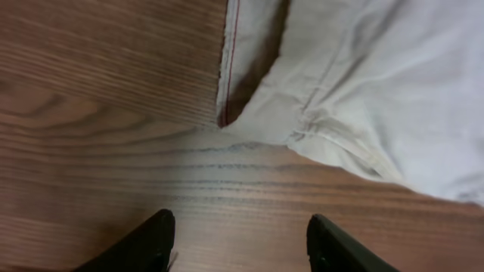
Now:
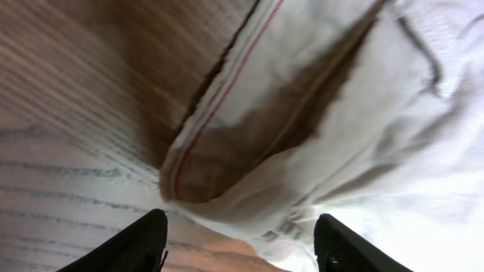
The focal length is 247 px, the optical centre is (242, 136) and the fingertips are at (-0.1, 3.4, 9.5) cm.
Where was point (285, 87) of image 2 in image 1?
[267, 36]
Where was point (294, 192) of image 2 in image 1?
[295, 98]
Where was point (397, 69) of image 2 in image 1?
out of view
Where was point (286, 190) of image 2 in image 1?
[284, 97]
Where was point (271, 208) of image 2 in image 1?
[282, 115]
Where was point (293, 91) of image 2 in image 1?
[270, 37]
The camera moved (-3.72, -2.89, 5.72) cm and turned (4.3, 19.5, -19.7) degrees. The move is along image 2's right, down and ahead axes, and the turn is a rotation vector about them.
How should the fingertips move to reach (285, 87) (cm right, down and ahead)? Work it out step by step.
Match in image 1: (267, 36)
Lens distortion: small
Corrected for the turn = (267, 36) rotated by (-4.3, -19.5, 19.7) degrees = (213, 56)
Shift in x = 213 - 285 = -72 px
Pixels from centre = 213 - 242 = -29 px
Depth = (focal length × move right - pixels from centre × move ahead) / shift = (247 × (-3.72) - (-29) × 5.72) / (-72) = (-918.84 - (-165.88)) / (-72) = -752.96 / (-72) = 10.5 cm
Right of the camera = (x - centre x) × depth / focal length = (285 - 242) × 10.5 / 247 = 1.8 cm
Down from the camera = (y - centre y) × depth / focal length = (87 - 136) × 10.5 / 247 = -2.1 cm
Offset = (right, down, depth) - fingertips = (1.8, -2.1, 10.5) - (-0.1, 3.4, 9.5) = (1.9, -5.5, 1.0) cm
Between the fingers? no
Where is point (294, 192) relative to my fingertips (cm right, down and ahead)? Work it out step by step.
Match in image 1: (295, 98)
Lens distortion: small
Corrected for the turn = (295, 98) rotated by (-4.3, -19.5, 19.7) degrees = (218, 122)
Shift in x = 218 - 294 = -76 px
Pixels from centre = 218 - 242 = -24 px
Depth = (focal length × move right - pixels from centre × move ahead) / shift = (247 × (-3.72) - (-24) × 5.72) / (-76) = (-918.84 - (-137.28)) / (-76) = -781.56 / (-76) = 10.3 cm
Right of the camera = (x - centre x) × depth / focal length = (294 - 242) × 10.3 / 247 = 2.2 cm
Down from the camera = (y - centre y) × depth / focal length = (192 - 136) × 10.3 / 247 = 2.3 cm
Offset = (right, down, depth) - fingertips = (2.2, 2.3, 10.3) - (-0.1, 3.4, 9.5) = (2.3, -1.1, 0.8) cm
Between the fingers? maybe
